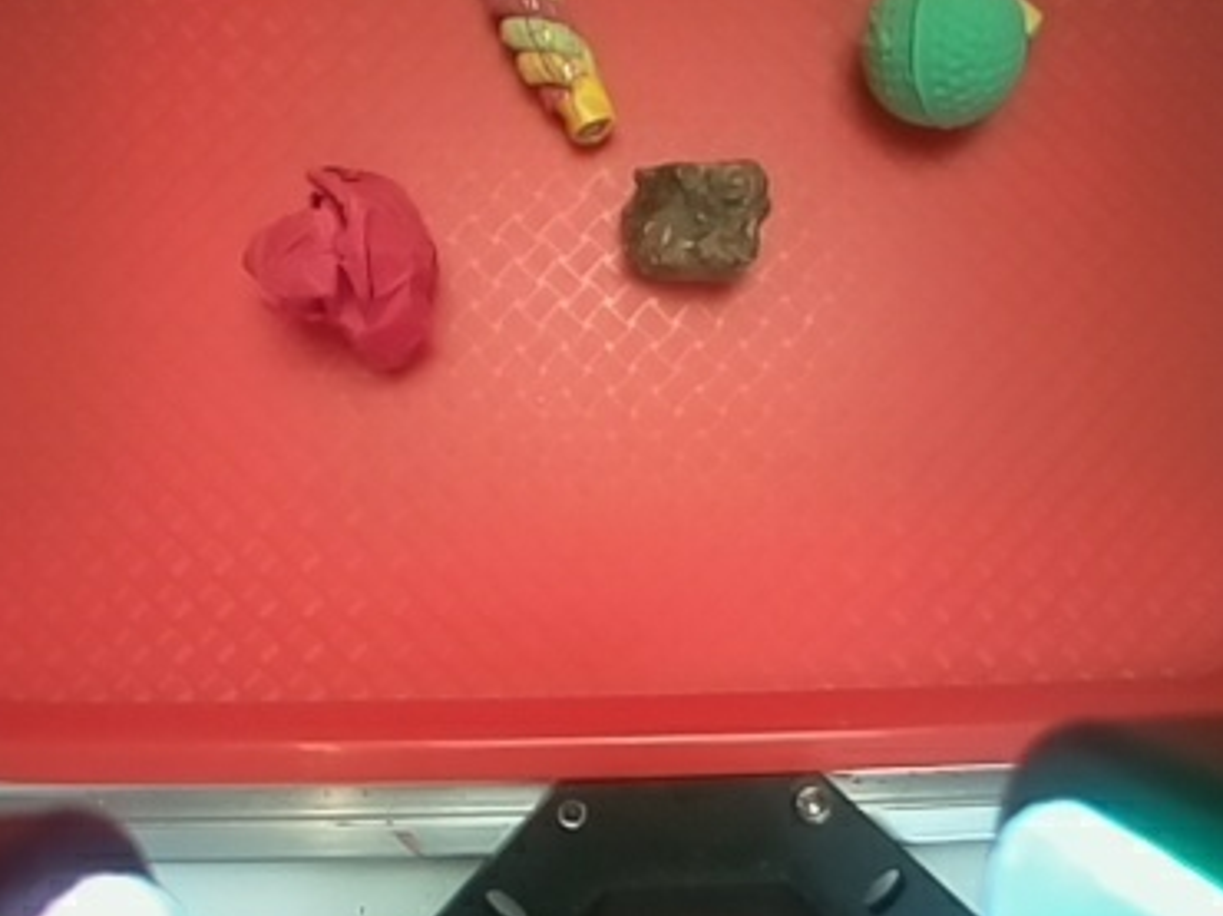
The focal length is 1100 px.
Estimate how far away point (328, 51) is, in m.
0.292
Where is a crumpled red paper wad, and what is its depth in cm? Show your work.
Position in the image: (345, 269)
Opposite edges: (286, 217), (433, 305)
Apparent size = √((433 - 286)² + (305 - 217)²) = 171 px
Physical size ≈ 4.0 cm
Distance from the camera = focal length · physical size / apparent size = 1100 · 4.0 / 171 = 25.7 cm
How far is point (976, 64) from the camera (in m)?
0.264
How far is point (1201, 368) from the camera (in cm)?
29.2
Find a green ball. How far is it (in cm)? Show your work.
Position in the image: (940, 41)
Opposite edges: (870, 21), (1022, 67)
Apparent size = √((1022 - 870)² + (67 - 21)²) = 159 px
Physical size ≈ 4.0 cm
Distance from the camera = focal length · physical size / apparent size = 1100 · 4.0 / 159 = 27.7 cm
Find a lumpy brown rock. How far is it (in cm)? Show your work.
Position in the image: (692, 223)
Opposite edges: (619, 223), (761, 223)
Apparent size = 761 - 619 = 142 px
Physical size ≈ 3.6 cm
Distance from the camera = focal length · physical size / apparent size = 1100 · 3.6 / 142 = 27.9 cm
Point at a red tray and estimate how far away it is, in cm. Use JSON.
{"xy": [596, 686], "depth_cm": 28.2}
